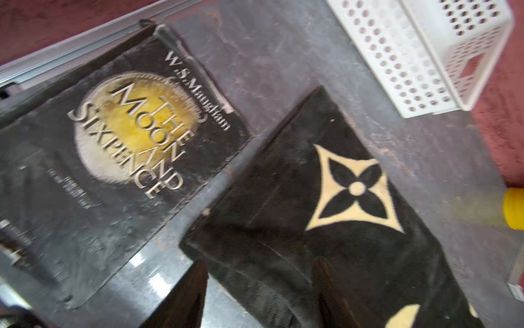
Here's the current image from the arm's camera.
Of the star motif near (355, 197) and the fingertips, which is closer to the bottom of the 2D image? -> the fingertips
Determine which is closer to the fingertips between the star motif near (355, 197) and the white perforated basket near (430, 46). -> the star motif
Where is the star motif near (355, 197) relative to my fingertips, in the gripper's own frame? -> 13.2 cm right, 6.7 cm down, 14.3 cm forward
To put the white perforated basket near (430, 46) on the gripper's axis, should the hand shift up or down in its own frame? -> up
